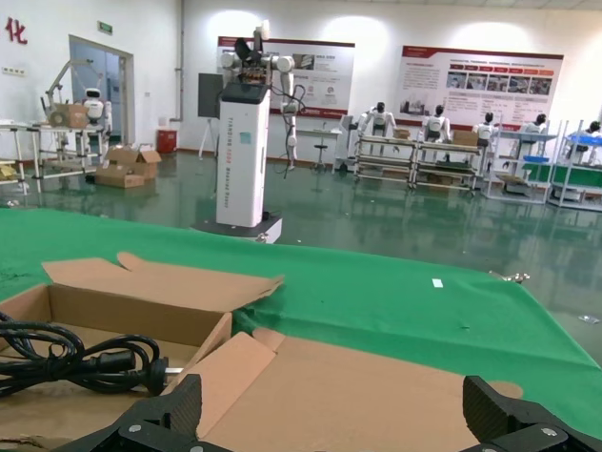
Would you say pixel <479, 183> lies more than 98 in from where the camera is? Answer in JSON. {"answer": true}
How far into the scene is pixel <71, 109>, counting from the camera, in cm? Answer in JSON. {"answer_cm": 446.4}
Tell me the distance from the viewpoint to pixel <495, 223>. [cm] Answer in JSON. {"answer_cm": 427.3}
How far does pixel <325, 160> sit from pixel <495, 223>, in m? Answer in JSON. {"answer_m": 3.071}
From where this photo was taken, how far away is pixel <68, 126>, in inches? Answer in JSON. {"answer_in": 174.7}
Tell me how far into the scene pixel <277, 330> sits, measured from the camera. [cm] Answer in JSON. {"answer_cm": 50.5}
